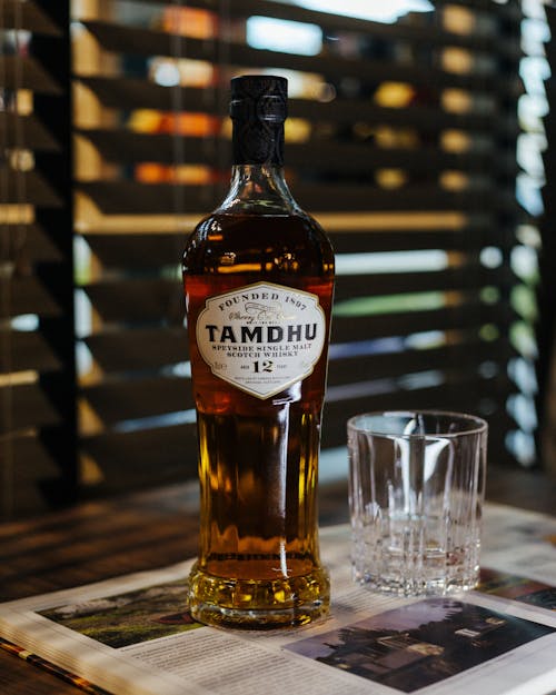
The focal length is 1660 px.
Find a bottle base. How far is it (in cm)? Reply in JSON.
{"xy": [258, 601], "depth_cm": 89.8}
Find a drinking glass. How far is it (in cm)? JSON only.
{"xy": [416, 499], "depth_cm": 95.4}
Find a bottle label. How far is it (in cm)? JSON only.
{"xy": [261, 337], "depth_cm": 87.6}
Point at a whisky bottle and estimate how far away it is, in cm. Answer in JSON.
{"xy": [258, 383], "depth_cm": 88.3}
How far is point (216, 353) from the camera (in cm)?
88.6
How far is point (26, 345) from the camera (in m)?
1.211
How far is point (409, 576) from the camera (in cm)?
94.6
